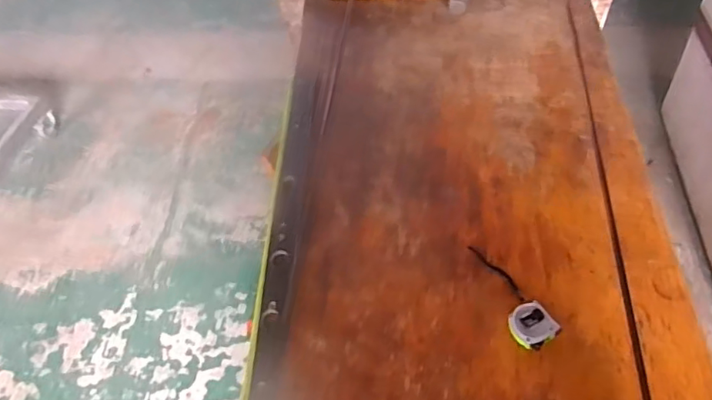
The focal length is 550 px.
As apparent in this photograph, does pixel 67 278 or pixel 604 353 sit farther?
pixel 67 278

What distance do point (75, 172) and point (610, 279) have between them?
1959 millimetres

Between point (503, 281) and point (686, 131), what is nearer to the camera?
point (503, 281)

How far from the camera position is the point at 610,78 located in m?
1.026

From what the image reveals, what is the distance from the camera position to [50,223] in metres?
2.024

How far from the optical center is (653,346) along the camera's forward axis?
738 mm

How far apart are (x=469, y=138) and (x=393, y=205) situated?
0.207 meters

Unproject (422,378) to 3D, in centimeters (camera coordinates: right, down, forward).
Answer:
(9.3, 24.7, 76.2)

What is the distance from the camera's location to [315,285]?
877 millimetres

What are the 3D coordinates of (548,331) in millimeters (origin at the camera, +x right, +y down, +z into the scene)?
(266, 182, 744)

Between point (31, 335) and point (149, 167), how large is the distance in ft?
2.182

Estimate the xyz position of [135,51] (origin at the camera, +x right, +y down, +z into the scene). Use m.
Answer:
(-0.948, -0.642, 2.492)

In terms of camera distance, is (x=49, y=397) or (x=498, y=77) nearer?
(x=498, y=77)

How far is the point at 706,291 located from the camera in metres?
1.555

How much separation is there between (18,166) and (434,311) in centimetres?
188.4

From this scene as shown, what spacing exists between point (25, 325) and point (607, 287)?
68.38 inches

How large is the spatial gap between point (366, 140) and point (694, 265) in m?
1.236

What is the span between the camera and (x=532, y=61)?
1100 millimetres

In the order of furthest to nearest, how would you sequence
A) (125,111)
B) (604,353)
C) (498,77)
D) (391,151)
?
(125,111)
(498,77)
(391,151)
(604,353)

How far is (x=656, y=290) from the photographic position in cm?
77.5

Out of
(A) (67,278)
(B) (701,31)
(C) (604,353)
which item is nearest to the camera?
(C) (604,353)

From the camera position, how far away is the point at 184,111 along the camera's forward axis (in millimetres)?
2223

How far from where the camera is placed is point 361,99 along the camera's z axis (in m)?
1.061
